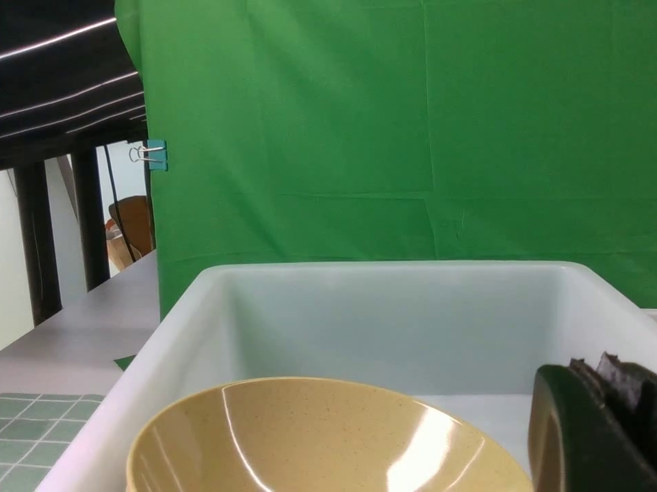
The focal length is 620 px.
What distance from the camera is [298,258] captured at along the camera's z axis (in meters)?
0.71

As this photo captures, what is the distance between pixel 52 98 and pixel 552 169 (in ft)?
2.31

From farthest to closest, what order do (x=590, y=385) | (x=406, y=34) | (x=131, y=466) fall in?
(x=406, y=34) → (x=131, y=466) → (x=590, y=385)

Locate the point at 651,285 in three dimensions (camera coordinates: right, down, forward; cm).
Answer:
(35.4, 4.3, 66.6)

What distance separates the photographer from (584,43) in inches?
23.85

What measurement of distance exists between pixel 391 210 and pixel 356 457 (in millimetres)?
325

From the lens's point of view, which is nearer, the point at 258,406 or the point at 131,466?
the point at 131,466

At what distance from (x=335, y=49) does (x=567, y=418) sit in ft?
1.95

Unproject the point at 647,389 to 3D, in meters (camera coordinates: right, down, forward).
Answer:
(0.052, 0.023, 0.098)

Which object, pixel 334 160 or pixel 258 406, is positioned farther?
pixel 334 160

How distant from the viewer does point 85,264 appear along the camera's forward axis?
4.644 feet

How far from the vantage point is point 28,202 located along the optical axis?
1.26 m

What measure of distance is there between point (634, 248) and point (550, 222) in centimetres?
9.4

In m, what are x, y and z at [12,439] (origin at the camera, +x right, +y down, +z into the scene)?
(-0.324, 0.199, 0.650)

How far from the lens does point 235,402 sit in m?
0.43

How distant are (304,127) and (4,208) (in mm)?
1419

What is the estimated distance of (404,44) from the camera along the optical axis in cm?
62.9

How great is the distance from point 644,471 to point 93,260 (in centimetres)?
143.8

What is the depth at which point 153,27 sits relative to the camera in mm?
659

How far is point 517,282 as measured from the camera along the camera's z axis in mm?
642

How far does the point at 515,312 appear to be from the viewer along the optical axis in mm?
650

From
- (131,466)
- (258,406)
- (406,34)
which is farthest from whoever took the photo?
(406,34)

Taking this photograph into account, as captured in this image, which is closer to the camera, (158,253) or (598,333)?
(598,333)
